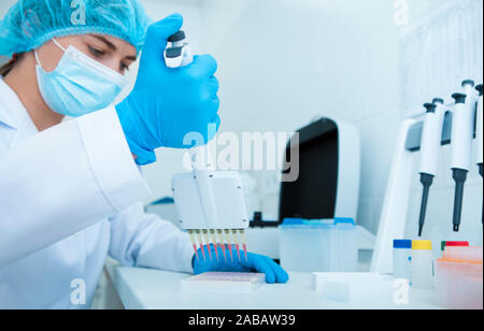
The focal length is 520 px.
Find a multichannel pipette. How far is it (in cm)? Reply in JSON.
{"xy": [208, 188], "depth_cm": 59.0}
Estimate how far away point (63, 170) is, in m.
0.583
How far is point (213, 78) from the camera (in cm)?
63.2
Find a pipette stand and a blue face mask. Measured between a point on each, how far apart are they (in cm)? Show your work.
Pipette stand: pixel (401, 187), depth ~ 73.7 cm
Blue face mask: pixel (79, 84), depth ~ 85.0 cm
Offset in the image plane ~ 51.8 cm
Depth offset = 85.0 - 73.7 = 11.3 cm
Total distance = sqrt(offset in the image plane**2 + depth offset**2) = sqrt(51.8**2 + 11.3**2) = 53.0 cm
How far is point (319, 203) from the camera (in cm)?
106.6
